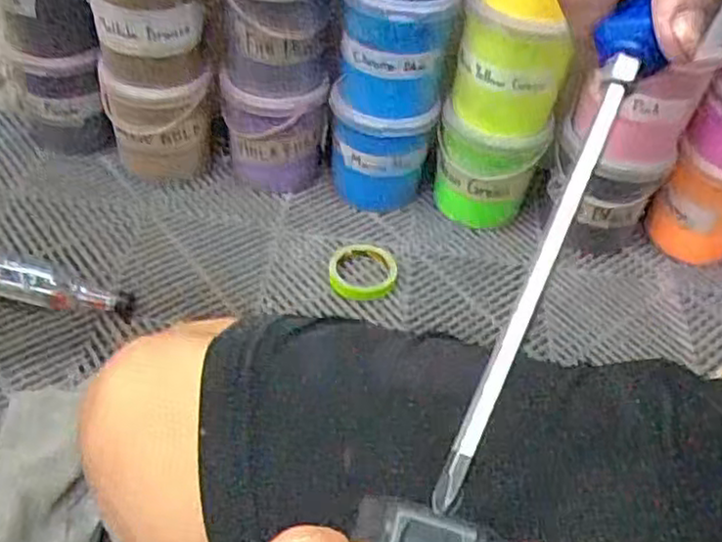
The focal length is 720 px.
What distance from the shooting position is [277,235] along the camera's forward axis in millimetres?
1069

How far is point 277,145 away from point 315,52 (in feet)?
0.532

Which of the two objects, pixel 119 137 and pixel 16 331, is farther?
pixel 119 137

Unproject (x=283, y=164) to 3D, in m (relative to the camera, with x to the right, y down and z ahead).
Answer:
(-0.117, -0.160, 1.083)

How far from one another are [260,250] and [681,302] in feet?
2.015

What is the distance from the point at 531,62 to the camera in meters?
0.909

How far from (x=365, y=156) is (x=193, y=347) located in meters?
0.811

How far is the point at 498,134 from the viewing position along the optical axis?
99.7 cm

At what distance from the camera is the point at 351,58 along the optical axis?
95.1cm

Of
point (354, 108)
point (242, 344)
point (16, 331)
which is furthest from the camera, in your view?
point (354, 108)

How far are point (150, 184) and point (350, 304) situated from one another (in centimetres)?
37.5

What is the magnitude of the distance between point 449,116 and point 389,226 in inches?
7.49

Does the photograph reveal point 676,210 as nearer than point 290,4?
No

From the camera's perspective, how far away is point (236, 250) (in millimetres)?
1037

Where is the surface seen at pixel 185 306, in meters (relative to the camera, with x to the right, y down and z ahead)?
(-0.234, 0.048, 0.956)

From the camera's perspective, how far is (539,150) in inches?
39.56

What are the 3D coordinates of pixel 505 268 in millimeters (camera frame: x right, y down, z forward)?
(209, -4, 1041)

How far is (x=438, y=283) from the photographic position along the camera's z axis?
102.0 cm

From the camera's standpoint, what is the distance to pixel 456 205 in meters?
1.084

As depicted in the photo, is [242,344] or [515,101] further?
[515,101]

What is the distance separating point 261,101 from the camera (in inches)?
40.37

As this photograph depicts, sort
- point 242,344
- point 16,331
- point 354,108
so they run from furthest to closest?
point 354,108 > point 16,331 > point 242,344

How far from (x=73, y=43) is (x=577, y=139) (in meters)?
0.724
